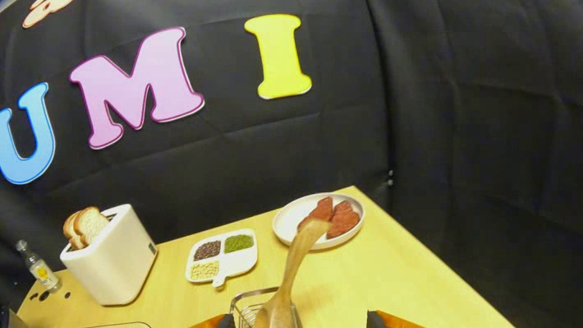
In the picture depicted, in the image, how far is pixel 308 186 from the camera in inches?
33.90

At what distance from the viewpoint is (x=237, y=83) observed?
28.47 inches

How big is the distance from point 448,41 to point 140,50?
2.951 feet

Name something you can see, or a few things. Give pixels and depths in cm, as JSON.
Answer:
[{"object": "wooden spoon", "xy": [286, 288], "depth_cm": 24.9}, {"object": "worktop", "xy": [428, 270], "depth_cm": 34.7}, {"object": "toaster", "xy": [112, 254], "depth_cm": 39.5}]

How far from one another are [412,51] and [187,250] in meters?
0.946

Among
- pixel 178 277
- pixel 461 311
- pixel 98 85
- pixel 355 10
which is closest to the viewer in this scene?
pixel 461 311

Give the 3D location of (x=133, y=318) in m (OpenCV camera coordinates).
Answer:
(-0.312, 0.318, 0.358)

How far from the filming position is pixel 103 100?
588 millimetres

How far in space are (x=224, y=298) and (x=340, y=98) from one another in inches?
28.70

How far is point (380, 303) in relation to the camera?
1.019 feet

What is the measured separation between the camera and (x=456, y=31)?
600 millimetres

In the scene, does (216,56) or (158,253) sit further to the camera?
(216,56)

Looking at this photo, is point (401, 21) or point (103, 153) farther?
point (401, 21)

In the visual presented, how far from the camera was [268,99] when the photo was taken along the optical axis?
763mm

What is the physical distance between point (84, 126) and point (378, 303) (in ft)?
2.761

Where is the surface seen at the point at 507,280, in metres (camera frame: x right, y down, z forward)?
(0.744, 0.408, 0.590)

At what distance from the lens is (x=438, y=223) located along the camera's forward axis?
828 millimetres

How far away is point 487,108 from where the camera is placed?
1.982ft
